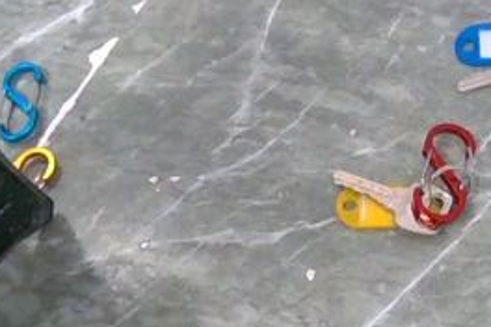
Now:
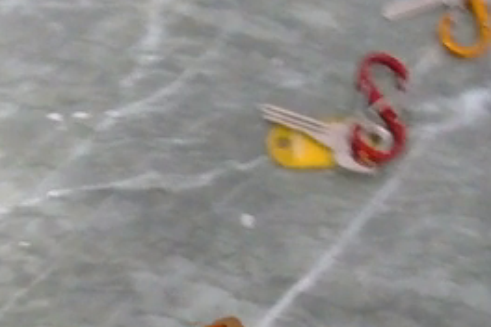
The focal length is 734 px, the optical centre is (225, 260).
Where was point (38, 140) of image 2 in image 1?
[136, 199]
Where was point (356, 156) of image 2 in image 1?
[417, 219]
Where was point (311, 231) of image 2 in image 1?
[369, 287]
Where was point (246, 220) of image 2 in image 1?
[309, 274]
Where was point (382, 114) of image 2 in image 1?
[445, 179]
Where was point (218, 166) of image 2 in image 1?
[290, 225]
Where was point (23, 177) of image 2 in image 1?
[121, 230]
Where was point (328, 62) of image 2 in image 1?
[401, 132]
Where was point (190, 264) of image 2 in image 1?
[255, 312]
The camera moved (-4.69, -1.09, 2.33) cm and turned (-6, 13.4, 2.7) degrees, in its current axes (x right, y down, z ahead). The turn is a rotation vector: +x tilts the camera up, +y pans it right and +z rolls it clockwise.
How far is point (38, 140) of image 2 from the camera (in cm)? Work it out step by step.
Match in image 1: (136, 199)
Lens distortion: small
With the camera's turn undone = (136, 199) rotated by (6, -13.4, -2.7) degrees = (-55, 123)
Shift in x = -55 - 38 = -93 px
Pixels from centre = -55 - 225 = -280 px
Depth = (focal length * move right - pixels from centre * move ahead) / shift = (734 * (-4.69) - (-280) * 2.33) / (-93) = (-3442.46 - (-652.4)) / (-93) = -2790.06 / (-93) = 30.0 cm
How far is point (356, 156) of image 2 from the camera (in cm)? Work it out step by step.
Match in image 1: (417, 219)
Lens distortion: small
With the camera's turn undone = (417, 219) rotated by (6, -13.4, -2.7) degrees = (238, 139)
Shift in x = 238 - 356 = -118 px
Pixels from centre = 238 - 225 = 13 px
Depth = (focal length * move right - pixels from centre * move ahead) / shift = (734 * (-4.69) - 13 * 2.33) / (-118) = (-3442.46 - 30.29) / (-118) = -3472.75 / (-118) = 29.4 cm
